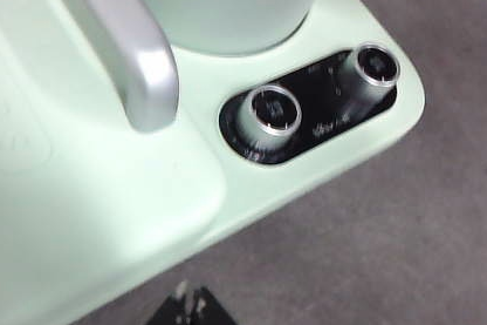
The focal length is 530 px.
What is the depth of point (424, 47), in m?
0.46
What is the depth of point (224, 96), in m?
0.31
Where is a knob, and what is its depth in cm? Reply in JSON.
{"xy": [268, 119], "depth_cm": 29.3}
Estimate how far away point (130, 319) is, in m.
0.30
